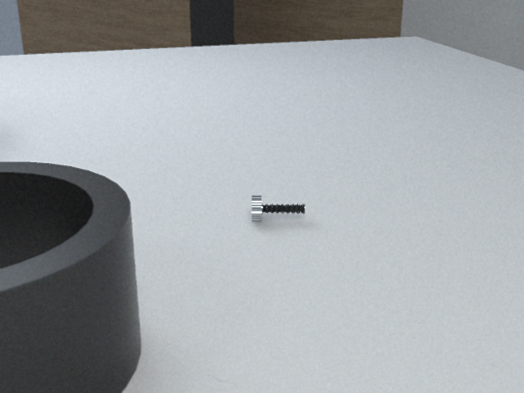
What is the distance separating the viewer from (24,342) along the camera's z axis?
0.528 feet

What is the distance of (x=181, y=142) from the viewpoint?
1.356 feet

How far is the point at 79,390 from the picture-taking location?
0.177m

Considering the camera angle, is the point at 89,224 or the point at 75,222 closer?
the point at 89,224

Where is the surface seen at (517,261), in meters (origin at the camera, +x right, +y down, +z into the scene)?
(0.102, 0.026, 0.270)

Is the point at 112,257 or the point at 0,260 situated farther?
the point at 0,260

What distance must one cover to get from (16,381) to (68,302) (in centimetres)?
2.2

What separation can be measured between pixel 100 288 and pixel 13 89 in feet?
1.356

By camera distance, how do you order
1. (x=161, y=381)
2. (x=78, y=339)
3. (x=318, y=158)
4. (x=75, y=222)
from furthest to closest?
(x=318, y=158) > (x=75, y=222) > (x=161, y=381) > (x=78, y=339)

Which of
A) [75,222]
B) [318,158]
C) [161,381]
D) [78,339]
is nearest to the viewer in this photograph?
[78,339]

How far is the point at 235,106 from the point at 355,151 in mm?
128

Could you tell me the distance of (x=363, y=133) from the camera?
17.05 inches

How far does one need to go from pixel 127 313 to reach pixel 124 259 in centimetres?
1.7

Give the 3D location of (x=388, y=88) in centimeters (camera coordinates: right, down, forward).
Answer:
(10.3, -8.8, 55.0)

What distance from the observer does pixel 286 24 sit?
3.471 m

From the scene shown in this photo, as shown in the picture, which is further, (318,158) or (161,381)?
(318,158)

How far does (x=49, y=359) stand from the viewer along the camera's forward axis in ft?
0.547

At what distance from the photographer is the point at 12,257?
0.779ft

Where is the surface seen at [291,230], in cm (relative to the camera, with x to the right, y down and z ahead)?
(1.3, 1.5, 29.7)

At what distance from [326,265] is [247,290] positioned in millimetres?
36

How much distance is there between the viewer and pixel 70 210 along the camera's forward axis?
0.729 feet

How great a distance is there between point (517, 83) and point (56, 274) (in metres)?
0.493

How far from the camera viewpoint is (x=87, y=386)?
17.9 centimetres
